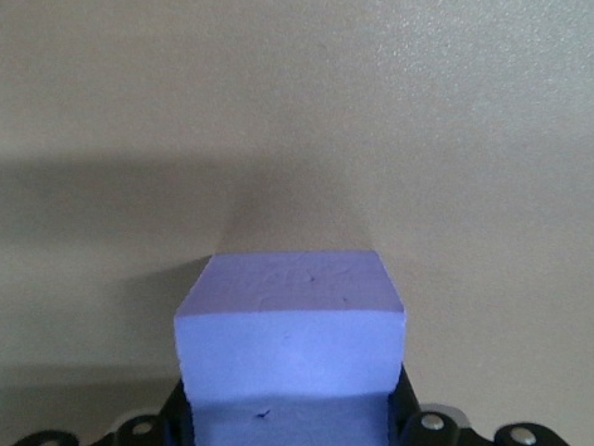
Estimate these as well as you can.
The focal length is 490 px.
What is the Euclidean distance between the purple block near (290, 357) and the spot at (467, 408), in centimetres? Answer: 10.9
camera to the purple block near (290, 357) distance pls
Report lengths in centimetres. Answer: 12.3
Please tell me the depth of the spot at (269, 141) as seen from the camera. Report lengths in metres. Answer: 0.169
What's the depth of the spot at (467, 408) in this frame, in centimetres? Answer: 19.5
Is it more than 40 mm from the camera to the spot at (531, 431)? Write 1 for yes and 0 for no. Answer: 1
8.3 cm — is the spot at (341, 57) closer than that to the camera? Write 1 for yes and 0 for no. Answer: 0
